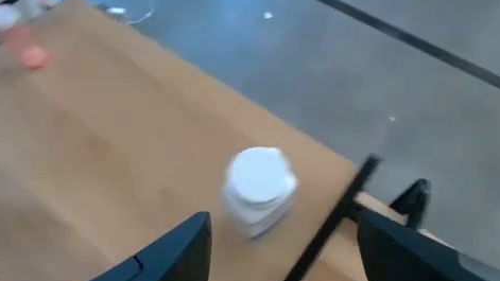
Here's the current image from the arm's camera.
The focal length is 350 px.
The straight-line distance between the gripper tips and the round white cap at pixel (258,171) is 116 mm.
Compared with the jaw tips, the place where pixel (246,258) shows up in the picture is lower.
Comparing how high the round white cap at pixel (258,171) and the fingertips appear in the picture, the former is higher.
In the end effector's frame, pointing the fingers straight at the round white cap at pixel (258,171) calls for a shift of 10 mm left and 25 mm down.
